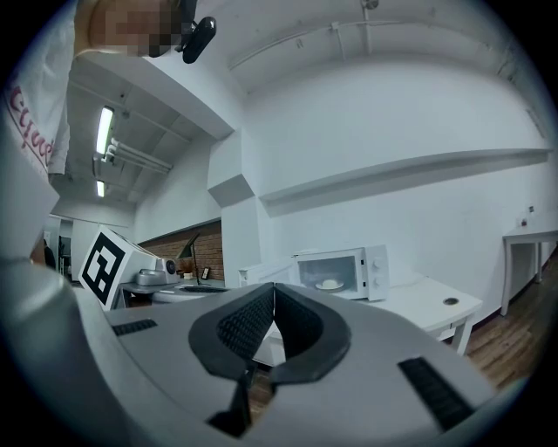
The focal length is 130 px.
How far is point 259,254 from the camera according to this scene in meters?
0.919

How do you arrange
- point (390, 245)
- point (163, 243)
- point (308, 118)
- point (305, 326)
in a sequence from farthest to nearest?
point (163, 243)
point (308, 118)
point (390, 245)
point (305, 326)

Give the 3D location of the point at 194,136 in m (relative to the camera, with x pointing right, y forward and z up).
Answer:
(-1.497, 1.914, 1.499)

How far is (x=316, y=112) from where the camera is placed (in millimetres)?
917

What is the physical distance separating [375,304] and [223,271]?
4.475 ft

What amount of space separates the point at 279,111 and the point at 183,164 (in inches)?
71.86

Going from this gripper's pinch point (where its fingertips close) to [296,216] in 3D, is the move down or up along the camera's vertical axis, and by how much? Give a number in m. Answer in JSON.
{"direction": "up", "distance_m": 0.082}

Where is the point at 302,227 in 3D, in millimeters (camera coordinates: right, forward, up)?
(194, 1002, -59)

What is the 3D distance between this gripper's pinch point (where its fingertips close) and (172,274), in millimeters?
141

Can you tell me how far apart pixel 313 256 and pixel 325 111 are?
1.136m

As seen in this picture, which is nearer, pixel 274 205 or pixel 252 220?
pixel 252 220

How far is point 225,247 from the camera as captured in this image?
3.550 ft

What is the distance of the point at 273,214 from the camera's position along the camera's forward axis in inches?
44.54

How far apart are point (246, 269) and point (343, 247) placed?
0.741 metres

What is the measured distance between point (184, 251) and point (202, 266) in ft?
2.164

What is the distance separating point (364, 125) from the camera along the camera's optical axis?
739mm

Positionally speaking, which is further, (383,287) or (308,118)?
(308,118)

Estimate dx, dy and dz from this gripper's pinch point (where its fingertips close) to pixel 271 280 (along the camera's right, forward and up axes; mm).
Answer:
(-15, 339, -165)

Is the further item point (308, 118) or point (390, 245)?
point (308, 118)

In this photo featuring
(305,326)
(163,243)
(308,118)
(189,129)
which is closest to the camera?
(305,326)

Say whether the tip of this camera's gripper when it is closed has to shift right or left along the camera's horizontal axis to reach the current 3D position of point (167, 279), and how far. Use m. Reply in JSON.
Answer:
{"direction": "left", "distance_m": 0.132}

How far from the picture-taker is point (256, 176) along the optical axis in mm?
1066

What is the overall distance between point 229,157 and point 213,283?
1.235m

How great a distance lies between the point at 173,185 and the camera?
6.421 feet

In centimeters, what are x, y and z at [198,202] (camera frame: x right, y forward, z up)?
(-97.7, 147.0, 20.5)

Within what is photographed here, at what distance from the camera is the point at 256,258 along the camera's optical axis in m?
0.923

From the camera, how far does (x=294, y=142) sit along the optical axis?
0.961m
